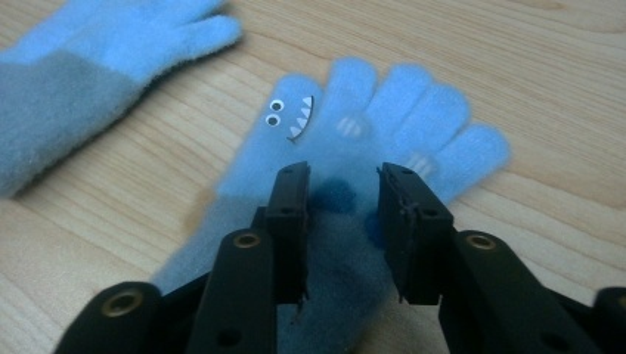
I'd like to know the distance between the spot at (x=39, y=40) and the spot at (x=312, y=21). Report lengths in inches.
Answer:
4.8 in
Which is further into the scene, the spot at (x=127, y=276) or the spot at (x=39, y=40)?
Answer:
the spot at (x=39, y=40)
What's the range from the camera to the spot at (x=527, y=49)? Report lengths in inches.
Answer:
6.1 in
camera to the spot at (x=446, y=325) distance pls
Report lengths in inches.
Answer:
2.8 in
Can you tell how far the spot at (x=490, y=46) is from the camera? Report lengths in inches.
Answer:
6.1 in
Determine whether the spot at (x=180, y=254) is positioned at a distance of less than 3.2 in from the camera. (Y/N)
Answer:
N
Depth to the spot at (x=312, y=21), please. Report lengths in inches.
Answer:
6.3 in
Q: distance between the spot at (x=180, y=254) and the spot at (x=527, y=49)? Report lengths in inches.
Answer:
7.0 in
